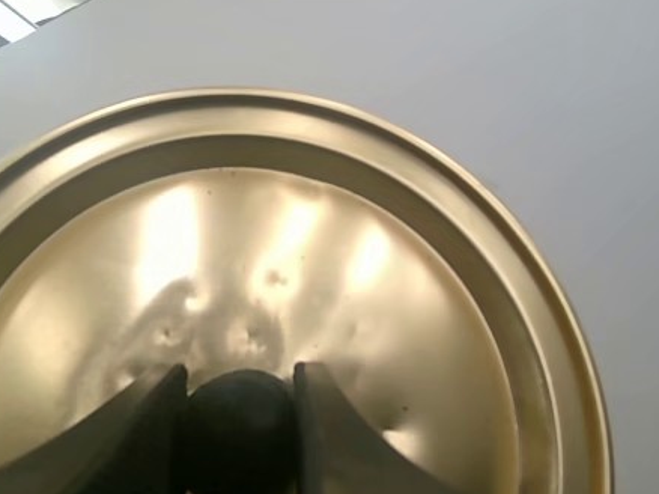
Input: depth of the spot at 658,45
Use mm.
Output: About 325 millimetres from the camera.
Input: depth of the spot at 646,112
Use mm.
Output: About 314 millimetres from the camera.
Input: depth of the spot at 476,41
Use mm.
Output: About 326 millimetres from the camera.
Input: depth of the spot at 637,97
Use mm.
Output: About 316 millimetres from the camera.
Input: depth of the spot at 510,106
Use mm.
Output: About 316 millimetres from the camera.
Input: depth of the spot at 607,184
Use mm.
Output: About 301 millimetres from the camera.
